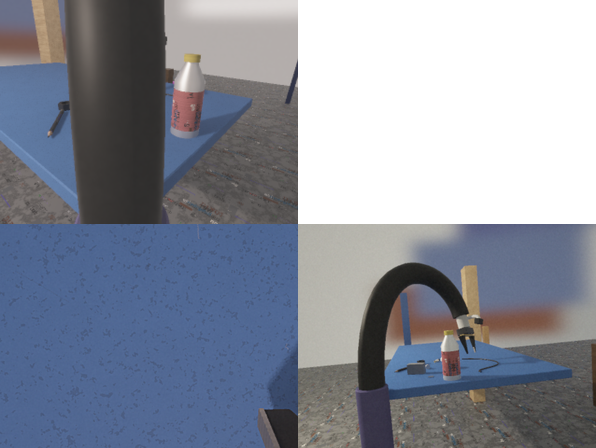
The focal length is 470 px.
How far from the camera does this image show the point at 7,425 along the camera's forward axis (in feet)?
0.54

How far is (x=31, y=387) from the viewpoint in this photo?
164 mm

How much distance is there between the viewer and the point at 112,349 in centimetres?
16.4

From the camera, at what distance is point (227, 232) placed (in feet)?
0.53

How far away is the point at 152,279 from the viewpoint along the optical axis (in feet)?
0.53

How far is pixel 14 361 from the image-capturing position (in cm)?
16.2

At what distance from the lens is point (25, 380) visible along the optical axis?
16.3 cm

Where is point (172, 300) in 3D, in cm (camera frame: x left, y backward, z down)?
(-0.8, -16.4, -1.2)

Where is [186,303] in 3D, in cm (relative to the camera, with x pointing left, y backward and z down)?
(-1.3, -16.5, -1.1)

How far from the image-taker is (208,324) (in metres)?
0.17

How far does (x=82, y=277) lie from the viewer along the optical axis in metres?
0.16
